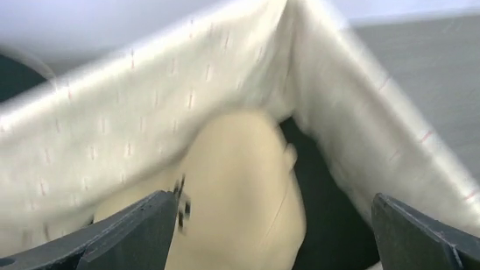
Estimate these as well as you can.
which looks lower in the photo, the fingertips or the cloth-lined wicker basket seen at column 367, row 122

The fingertips.

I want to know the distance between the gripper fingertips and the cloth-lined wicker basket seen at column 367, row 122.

6.0 inches.

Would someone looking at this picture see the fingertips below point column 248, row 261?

No.

